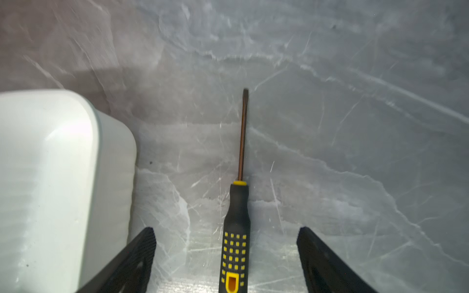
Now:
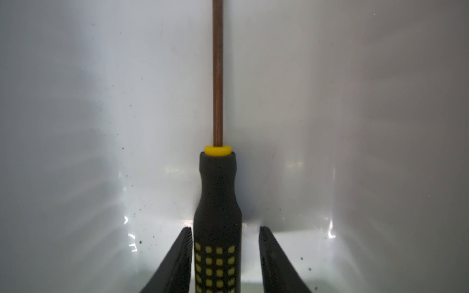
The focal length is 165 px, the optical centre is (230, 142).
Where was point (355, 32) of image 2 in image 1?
[136, 154]
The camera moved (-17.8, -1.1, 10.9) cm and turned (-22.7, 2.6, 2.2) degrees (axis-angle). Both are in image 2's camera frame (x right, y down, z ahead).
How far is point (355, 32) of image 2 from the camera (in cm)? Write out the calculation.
Same point in image 1: (136, 154)
Lens distortion: small, but non-square pixels can throw off triangulation
Estimated depth ≈ 7.4 cm
